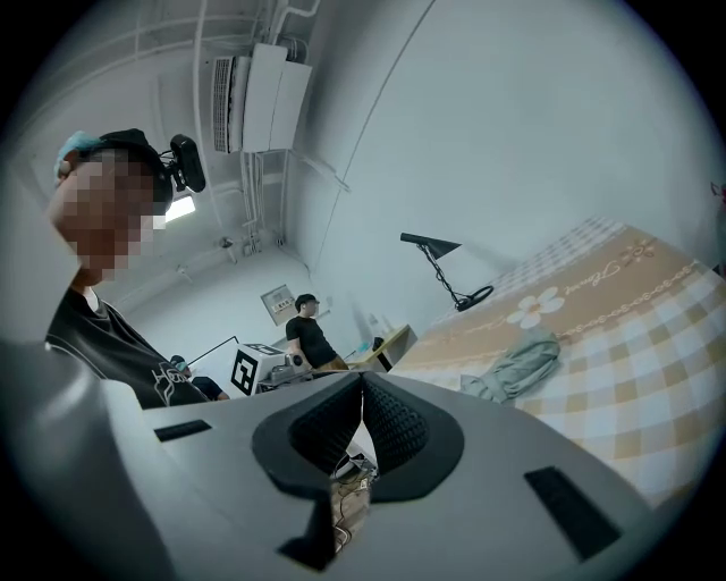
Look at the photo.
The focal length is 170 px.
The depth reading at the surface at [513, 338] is 13.6in.
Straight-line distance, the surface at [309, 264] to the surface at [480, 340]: 109.1in.
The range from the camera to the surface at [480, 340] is 18.1in.
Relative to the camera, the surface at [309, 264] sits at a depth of 112.2in.
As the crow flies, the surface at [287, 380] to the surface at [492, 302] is 30.5in.
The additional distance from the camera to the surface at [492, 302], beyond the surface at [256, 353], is 16.6in.
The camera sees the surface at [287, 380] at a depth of 8.2in.
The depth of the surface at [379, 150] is 41.8in.
